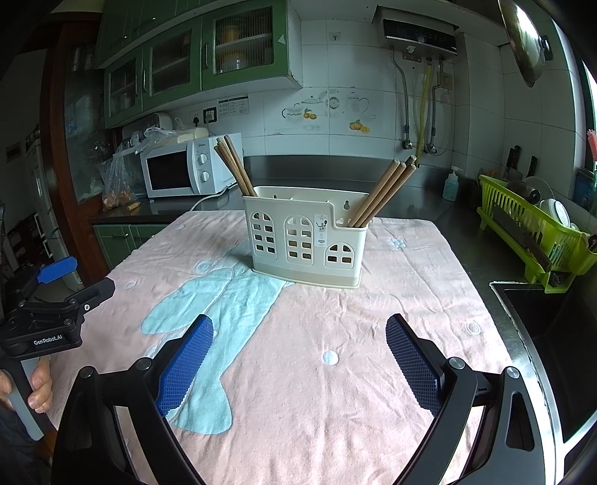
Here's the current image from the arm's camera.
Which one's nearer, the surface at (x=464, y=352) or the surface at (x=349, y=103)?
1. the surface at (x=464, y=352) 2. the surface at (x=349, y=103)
1. the surface at (x=464, y=352)
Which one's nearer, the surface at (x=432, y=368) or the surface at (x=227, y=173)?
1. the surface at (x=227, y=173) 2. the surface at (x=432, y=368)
2. the surface at (x=432, y=368)
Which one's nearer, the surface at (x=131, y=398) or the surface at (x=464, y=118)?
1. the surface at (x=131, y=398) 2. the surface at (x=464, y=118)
1. the surface at (x=131, y=398)
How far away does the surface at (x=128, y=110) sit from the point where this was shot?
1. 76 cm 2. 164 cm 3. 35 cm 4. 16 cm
1. 76 cm
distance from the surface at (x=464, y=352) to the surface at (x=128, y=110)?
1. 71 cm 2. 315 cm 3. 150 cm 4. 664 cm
3. 150 cm
